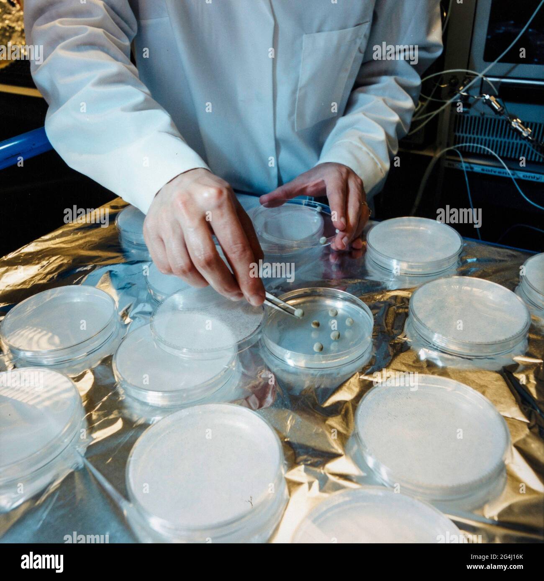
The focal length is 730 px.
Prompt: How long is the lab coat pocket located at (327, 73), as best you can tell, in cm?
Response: 13.2 cm

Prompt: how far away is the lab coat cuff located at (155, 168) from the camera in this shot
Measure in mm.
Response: 619 mm

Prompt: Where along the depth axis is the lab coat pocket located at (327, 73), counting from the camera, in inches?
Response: 30.0 in

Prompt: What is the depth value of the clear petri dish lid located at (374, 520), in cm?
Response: 45.2 cm

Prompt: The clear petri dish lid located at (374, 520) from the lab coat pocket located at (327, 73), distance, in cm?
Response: 48.1 cm

